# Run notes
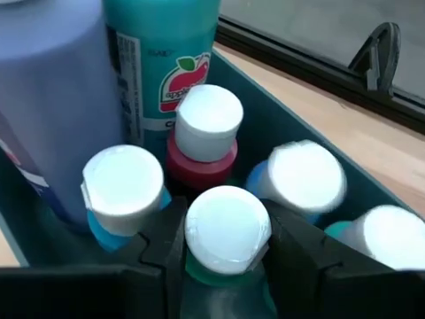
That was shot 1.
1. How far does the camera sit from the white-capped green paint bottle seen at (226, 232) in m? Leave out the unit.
0.081
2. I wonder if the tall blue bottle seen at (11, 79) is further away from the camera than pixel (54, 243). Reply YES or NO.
NO.
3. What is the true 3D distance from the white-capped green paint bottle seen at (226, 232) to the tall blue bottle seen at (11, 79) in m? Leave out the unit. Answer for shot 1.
0.073
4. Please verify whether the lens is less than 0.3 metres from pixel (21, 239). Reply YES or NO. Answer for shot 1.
YES.
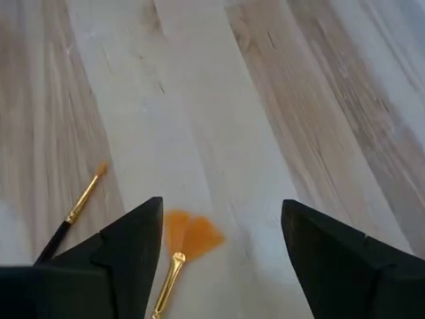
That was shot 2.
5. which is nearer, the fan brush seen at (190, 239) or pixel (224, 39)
fan brush seen at (190, 239)
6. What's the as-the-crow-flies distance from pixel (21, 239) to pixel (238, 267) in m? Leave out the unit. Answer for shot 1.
0.112
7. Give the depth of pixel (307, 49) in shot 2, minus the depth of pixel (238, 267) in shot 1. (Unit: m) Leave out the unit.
0.108
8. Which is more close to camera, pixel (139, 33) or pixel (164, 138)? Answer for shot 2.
pixel (164, 138)
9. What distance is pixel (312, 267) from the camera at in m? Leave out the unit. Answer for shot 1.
0.064
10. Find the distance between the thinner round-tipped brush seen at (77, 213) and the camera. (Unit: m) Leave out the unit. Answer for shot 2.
0.140
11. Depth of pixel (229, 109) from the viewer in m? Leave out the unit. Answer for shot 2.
0.167
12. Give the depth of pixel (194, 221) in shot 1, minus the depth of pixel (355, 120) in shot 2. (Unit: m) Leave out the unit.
-0.087
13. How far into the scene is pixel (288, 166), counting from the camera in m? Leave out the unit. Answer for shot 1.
0.104
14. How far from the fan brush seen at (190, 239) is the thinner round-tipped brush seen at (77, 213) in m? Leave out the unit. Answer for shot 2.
0.058
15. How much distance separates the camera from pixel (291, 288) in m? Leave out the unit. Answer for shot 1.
0.074
